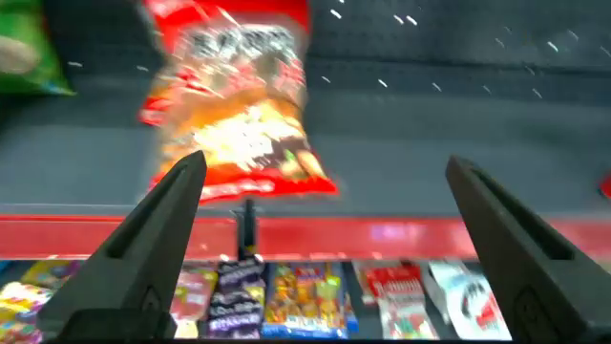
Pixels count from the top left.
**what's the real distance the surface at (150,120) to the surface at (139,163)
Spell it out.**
Seven centimetres.

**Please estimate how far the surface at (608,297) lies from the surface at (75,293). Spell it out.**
Twelve centimetres.

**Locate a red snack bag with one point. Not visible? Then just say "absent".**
(239,114)

